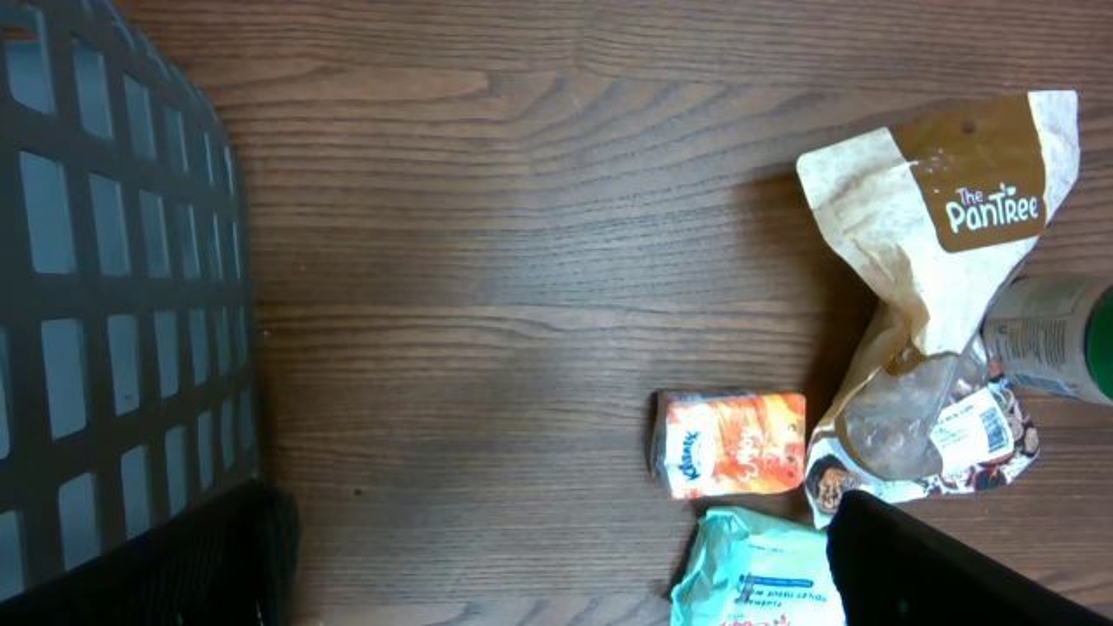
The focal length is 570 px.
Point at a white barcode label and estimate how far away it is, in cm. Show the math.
Pixel: (971, 435)
Endpoints: (958, 401), (981, 462)
Span in pixels = sqrt((981 - 958)^2 + (462 - 401)^2) = 65 px
Physical span: about 3.5 cm
Distance = focal length * physical span / span in pixels = 570 * 3.5 / 65 = 30.7 cm
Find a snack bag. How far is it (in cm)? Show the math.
Pixel: (727, 433)
Endpoints: (651, 445), (804, 445)
Span in pixels = 804 - 651 = 153 px
Physical span: about 7.9 cm
Distance = focal length * physical span / span in pixels = 570 * 7.9 / 153 = 29.4 cm
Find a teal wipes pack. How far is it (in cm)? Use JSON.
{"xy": [755, 583], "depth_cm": 29.4}
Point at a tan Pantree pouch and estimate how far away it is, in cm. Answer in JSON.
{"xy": [936, 192], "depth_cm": 24.7}
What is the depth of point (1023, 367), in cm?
30.5
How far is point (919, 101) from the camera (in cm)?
32.1
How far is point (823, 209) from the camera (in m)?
0.262
